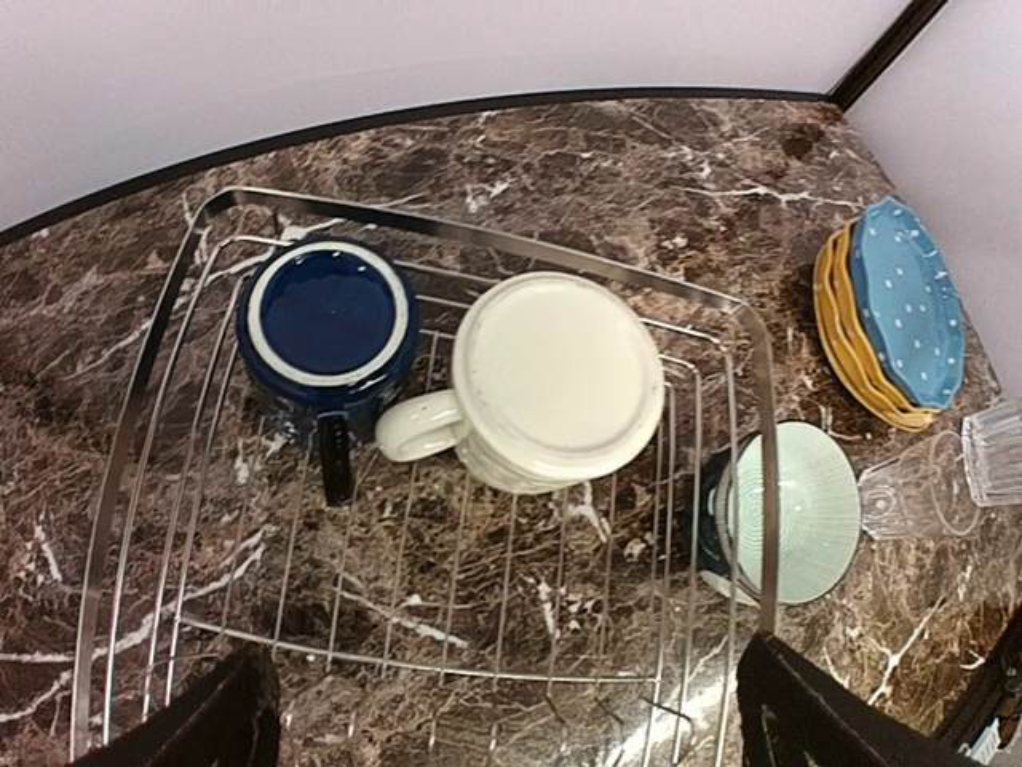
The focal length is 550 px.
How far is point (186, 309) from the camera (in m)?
0.324
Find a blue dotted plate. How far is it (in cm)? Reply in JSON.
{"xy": [906, 299], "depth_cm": 39.7}
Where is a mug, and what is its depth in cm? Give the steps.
Position in the image: (551, 403)
Edges: (455, 339), (613, 468)
Size in the image = sqrt((613 - 455)^2 + (468 - 339)^2) = 204 px
Actual size ≈ 9.0 cm
Depth = focal length * actual size / size in the image = 550 * 9.0 / 204 = 24.3 cm
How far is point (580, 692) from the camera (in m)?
0.300
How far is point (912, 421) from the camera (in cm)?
39.4
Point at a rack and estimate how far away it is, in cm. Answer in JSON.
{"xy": [444, 619], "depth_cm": 30.0}
